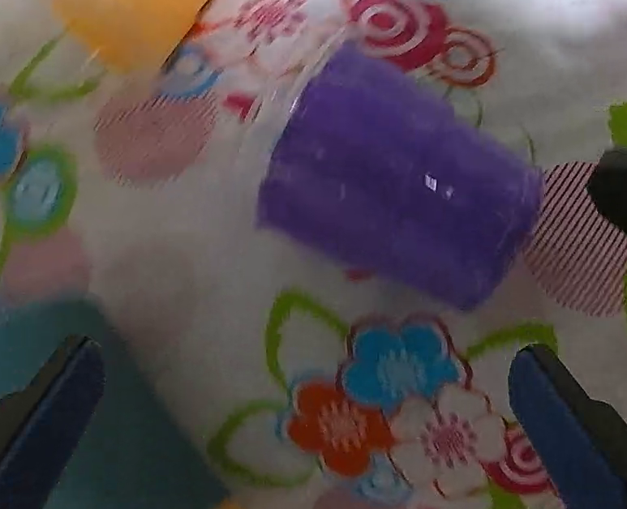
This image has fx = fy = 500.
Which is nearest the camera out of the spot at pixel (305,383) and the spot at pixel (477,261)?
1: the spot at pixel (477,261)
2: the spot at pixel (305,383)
1
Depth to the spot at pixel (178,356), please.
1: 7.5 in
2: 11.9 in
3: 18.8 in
1
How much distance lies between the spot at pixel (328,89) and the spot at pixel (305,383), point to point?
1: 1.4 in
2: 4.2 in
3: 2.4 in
2
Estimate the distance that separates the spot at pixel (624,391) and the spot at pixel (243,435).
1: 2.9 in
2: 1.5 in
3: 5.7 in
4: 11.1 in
3
